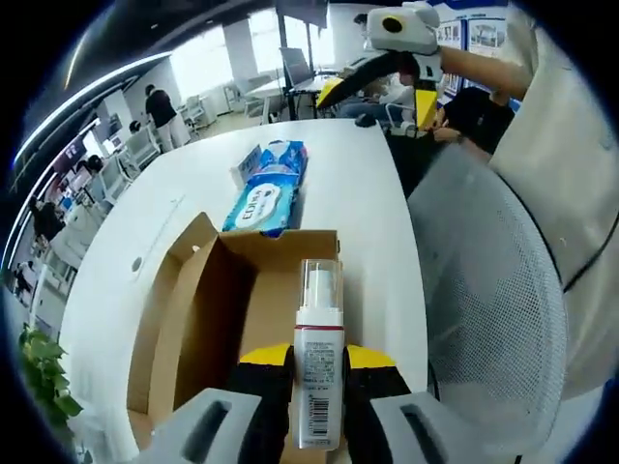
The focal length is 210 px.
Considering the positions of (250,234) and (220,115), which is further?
(220,115)

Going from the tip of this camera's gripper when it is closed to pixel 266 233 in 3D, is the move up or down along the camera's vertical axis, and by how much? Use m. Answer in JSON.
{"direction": "up", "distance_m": 0.072}

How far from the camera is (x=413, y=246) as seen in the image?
1.014 feet

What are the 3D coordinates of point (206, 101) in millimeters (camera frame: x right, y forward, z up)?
(-2413, 2948, 3230)

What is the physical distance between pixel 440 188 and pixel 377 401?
1.144 feet

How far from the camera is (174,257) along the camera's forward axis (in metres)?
0.304

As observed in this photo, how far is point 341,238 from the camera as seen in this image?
33.1 centimetres

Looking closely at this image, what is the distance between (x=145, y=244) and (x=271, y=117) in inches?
90.68

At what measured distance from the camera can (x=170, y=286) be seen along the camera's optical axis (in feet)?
0.943

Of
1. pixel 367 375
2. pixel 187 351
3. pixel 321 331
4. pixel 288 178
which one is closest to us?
pixel 367 375

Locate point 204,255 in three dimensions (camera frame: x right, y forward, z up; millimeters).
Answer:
(-147, 232, -5)

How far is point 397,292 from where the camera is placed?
0.269m

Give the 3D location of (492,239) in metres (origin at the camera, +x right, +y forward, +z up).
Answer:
(0.234, 0.200, 0.017)

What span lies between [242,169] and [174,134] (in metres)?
3.460

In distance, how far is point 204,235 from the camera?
0.254 m

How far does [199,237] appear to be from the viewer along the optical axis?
0.260 m

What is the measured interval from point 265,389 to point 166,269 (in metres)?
0.337

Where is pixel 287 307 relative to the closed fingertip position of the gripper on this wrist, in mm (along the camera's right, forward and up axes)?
(-41, 145, -26)

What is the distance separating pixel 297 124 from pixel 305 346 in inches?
31.03

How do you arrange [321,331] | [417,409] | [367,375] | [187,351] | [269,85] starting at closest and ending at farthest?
[417,409] < [367,375] < [321,331] < [187,351] < [269,85]

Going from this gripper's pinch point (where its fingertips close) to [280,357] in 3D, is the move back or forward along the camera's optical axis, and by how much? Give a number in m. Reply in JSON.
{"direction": "back", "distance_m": 0.035}

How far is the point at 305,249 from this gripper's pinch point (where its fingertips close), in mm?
136

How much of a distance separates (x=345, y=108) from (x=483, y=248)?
5.570 ft

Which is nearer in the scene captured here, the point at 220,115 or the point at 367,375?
the point at 367,375

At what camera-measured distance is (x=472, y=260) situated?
230 millimetres

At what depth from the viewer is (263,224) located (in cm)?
31.0

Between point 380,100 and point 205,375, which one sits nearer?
point 205,375
